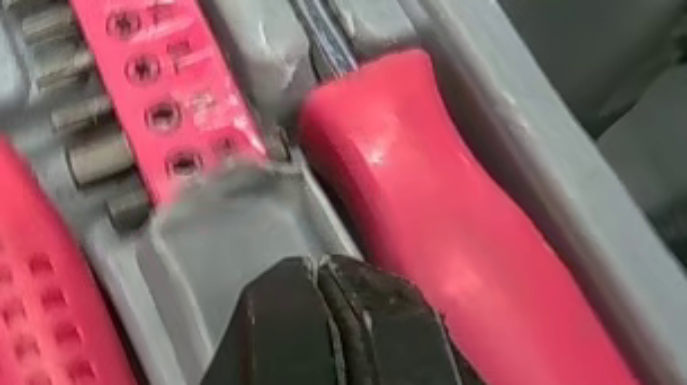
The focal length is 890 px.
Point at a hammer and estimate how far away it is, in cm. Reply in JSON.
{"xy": [3, 336], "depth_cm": 9.7}
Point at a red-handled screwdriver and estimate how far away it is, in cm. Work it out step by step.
Position in the image: (532, 336)
Endpoints: (386, 265), (502, 191)
Size in the image = √((502 - 386)² + (265 - 191)²) = 138 px
Actual size ≈ 1.6 cm
Depth = focal length × actual size / size in the image = 890 × 1.6 / 138 = 10.3 cm
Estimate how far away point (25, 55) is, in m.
0.123
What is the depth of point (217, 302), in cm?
10.2
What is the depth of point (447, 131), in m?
0.109
